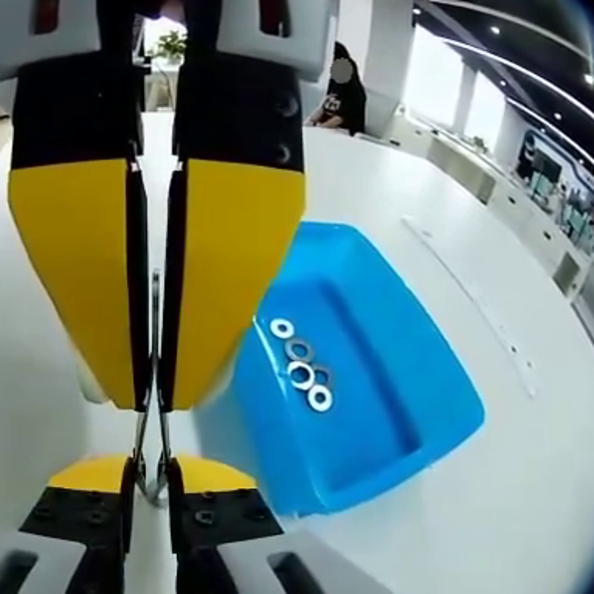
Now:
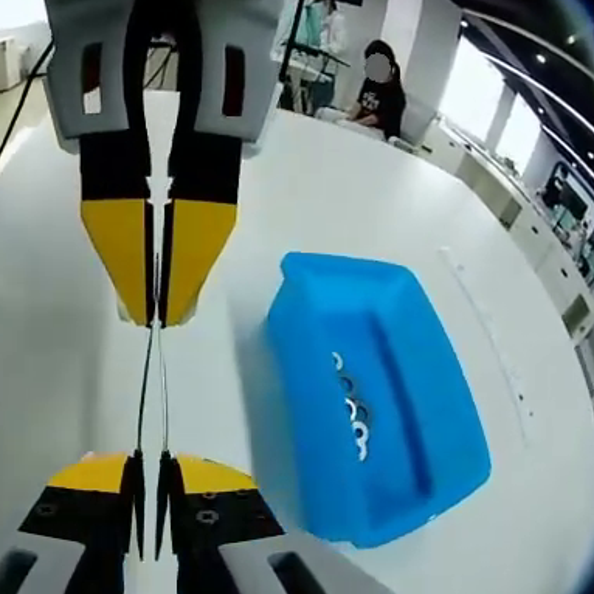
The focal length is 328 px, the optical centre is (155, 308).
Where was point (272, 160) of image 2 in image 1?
hidden
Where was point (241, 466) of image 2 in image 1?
[186, 440]
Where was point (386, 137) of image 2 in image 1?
[351, 133]
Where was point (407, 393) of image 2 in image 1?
[375, 353]
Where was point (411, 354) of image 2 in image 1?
[372, 312]
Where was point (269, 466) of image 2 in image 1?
[220, 442]
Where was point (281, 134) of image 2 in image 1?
hidden
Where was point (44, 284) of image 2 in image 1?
out of view
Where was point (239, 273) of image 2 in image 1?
hidden
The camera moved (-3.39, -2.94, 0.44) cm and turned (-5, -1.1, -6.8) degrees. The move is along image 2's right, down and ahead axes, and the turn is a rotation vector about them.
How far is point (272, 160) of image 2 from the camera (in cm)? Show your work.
Same point in image 1: hidden, so can't triangulate
Depth ≈ 39.3 cm
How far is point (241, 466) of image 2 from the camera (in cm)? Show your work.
Same point in image 1: (186, 440)
Lens distortion: too large to triangulate
Depth ≈ 15.6 cm
